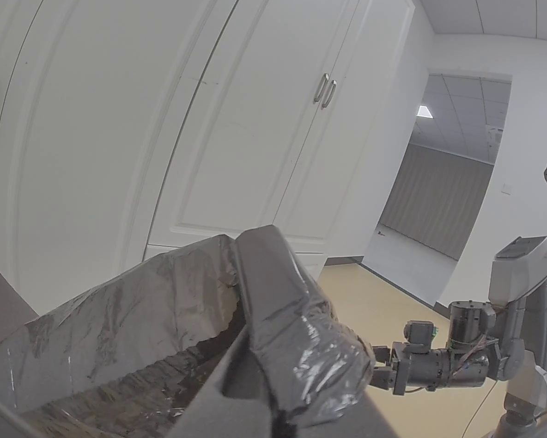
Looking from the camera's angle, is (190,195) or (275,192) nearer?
(190,195)

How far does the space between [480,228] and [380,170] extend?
44.08 inches

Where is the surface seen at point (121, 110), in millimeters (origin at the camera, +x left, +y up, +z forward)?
(333, 224, 430)

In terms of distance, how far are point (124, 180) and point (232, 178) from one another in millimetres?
288

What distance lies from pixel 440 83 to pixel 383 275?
3.120 metres

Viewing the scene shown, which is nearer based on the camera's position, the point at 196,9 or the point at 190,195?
the point at 196,9

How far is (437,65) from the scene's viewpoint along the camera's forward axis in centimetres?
200.9

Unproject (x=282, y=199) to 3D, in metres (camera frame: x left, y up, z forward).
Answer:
(-0.031, 0.068, 0.824)

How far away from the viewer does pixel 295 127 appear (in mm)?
724

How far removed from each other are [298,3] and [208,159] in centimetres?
53.3

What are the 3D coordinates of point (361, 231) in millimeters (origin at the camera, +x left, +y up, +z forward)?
(-943, -144, 2499)

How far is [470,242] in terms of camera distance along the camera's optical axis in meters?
1.819

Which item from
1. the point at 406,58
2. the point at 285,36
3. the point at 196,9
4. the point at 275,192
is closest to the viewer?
the point at 196,9

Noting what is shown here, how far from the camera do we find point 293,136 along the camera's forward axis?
2.414ft

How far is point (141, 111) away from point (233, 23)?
31.5cm

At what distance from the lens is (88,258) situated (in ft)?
1.705

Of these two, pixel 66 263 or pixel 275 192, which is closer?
pixel 66 263

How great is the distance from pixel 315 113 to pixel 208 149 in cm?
38.8

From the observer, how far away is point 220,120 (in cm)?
57.5

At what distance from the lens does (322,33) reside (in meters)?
0.618

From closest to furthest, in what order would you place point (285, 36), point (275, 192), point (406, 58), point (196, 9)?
point (196, 9) < point (285, 36) < point (275, 192) < point (406, 58)

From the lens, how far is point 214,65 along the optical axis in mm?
497

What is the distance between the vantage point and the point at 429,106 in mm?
3766
